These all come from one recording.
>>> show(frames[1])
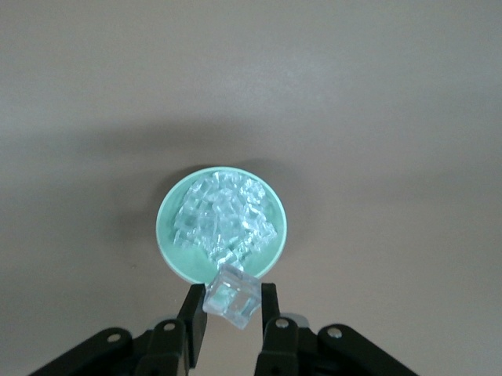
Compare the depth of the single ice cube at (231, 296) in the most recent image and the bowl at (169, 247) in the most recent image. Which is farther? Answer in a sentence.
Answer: The bowl is farther.
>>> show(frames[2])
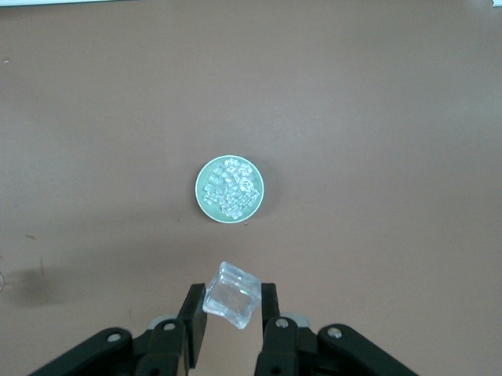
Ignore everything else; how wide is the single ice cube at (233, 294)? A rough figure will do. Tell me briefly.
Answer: 3 centimetres or so.
